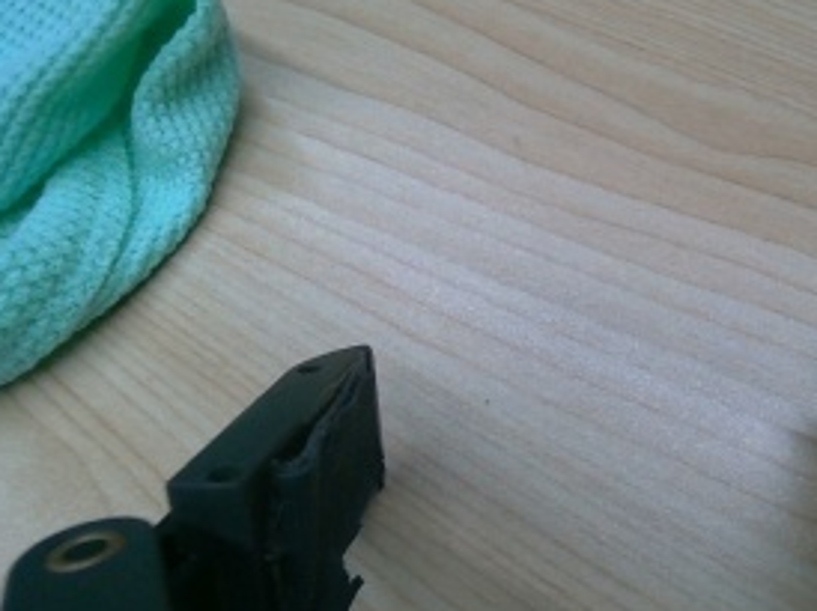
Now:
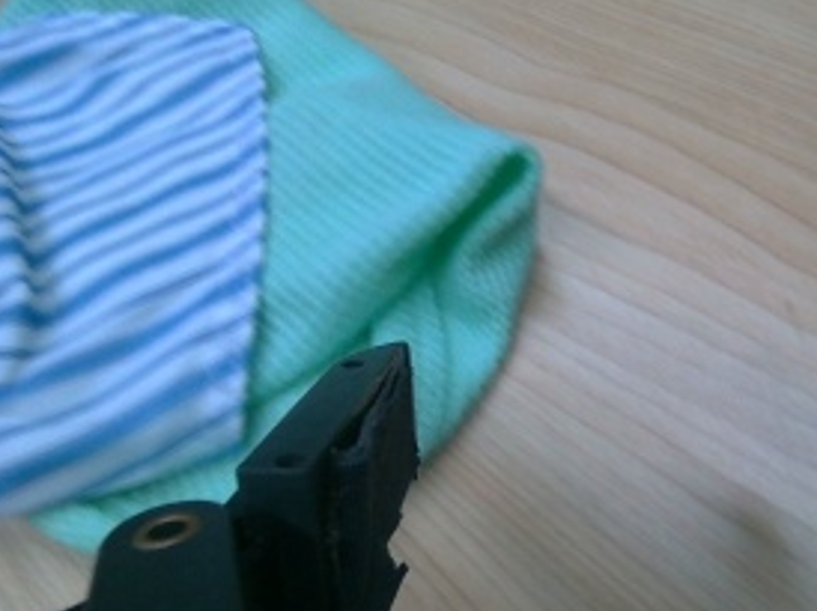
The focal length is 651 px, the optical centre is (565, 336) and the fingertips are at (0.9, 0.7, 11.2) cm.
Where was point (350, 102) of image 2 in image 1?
out of view
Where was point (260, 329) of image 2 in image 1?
out of view
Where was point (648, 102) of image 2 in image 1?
out of view
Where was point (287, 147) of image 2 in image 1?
out of view
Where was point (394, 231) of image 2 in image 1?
[40, 64]
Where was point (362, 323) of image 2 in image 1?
[32, 179]
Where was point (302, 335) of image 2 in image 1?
out of view
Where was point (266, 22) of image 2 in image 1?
out of view
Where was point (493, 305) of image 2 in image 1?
[183, 154]
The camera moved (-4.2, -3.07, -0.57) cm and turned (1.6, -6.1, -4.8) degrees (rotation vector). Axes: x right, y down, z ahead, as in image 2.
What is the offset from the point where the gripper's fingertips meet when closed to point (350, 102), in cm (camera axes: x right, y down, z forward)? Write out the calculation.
In image 1: out of view, so can't triangulate
Depth ≈ 15.2 cm
Right of the camera = (x - centre x) × depth / focal length = (350 - 565) × 15.2 / 651 = -5.0 cm
Down from the camera = (y - centre y) × depth / focal length = (102 - 336) × 15.2 / 651 = -5.5 cm
Offset = (right, down, depth) - fingertips = (-5.0, -5.5, 15.2) - (0.9, 0.7, 11.2) = (-5.9, -6.2, 4.0) cm
If I closed now, would that point be between the fingertips? no
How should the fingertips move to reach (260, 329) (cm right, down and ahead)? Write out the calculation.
In image 1: out of view, so can't triangulate
Depth ≈ 13.1 cm
Right of the camera = (x - centre x) × depth / focal length = (260 - 565) × 13.1 / 651 = -6.1 cm
Down from the camera = (y - centre y) × depth / focal length = (329 - 336) × 13.1 / 651 = -0.1 cm
Offset = (right, down, depth) - fingertips = (-6.1, -0.1, 13.1) - (0.9, 0.7, 11.2) = (-7.0, -0.8, 1.9) cm
If I closed now, would that point be between the fingertips? no
